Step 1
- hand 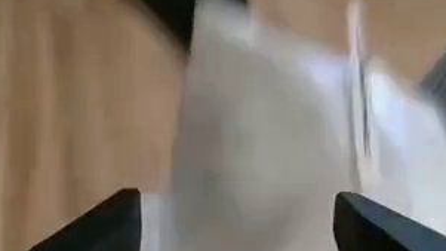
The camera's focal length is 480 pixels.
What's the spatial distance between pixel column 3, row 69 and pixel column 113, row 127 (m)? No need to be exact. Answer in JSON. {"result_m": 0.17}
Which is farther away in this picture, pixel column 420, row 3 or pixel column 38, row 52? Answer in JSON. {"result": "pixel column 38, row 52"}
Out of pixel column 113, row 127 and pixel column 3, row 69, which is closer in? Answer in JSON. {"result": "pixel column 113, row 127"}
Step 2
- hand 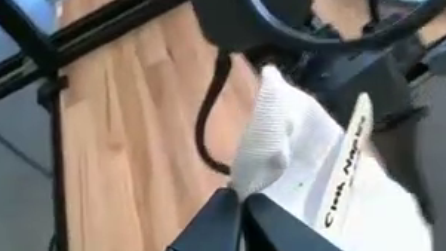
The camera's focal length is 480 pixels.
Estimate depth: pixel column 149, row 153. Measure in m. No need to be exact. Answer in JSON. {"result_m": 0.61}
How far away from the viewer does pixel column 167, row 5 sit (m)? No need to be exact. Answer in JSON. {"result_m": 0.78}
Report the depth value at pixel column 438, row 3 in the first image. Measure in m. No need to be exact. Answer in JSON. {"result_m": 0.40}
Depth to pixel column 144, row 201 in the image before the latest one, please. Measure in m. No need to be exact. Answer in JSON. {"result_m": 0.35}
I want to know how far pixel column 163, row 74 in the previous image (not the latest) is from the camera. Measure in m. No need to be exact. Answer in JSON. {"result_m": 0.43}
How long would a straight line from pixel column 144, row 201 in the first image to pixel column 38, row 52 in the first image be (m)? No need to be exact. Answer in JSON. {"result_m": 0.23}
